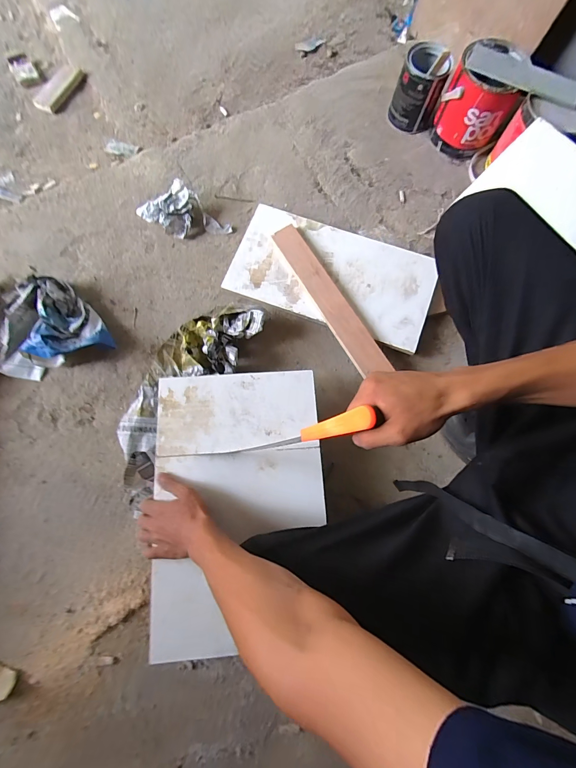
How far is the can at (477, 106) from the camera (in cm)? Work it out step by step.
Endpoints: (508, 42), (450, 158)
True span ≈ 30.5 cm
Span in the image = sqrt((508 - 450)^2 + (158 - 42)^2) = 130 px
Focal length ≈ 320 px
Distance = focal length * true span / span in the image = 320 * 30.5 / 130 = 75.1 cm
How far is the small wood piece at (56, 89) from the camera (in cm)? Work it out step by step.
Endpoints: (77, 67), (41, 110)
True span ≈ 15.1 cm
Span in the image = sqrt((77 - 41)^2 + (110 - 67)^2) = 56 px
Distance = focal length * true span / span in the image = 320 * 15.1 / 56 = 86.3 cm
